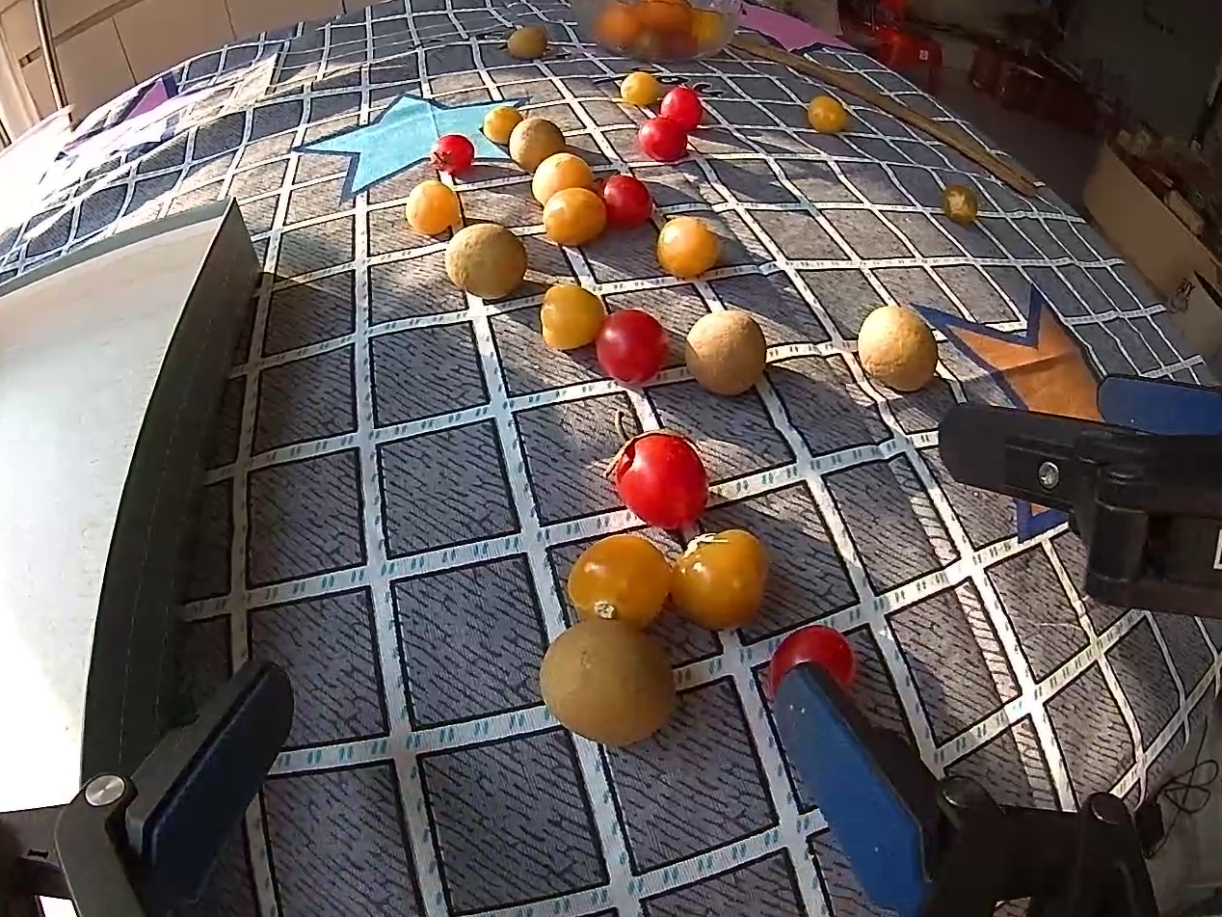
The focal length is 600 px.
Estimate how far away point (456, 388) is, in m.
0.175
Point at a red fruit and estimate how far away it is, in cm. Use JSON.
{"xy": [658, 472], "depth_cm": 13.6}
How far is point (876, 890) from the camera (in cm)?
6.0
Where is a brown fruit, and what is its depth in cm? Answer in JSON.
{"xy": [604, 677], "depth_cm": 10.9}
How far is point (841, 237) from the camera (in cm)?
21.3
